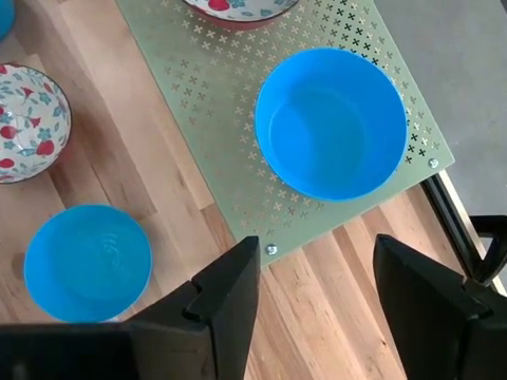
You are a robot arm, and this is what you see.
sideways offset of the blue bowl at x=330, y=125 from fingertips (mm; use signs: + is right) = +27
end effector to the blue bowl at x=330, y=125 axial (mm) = 209
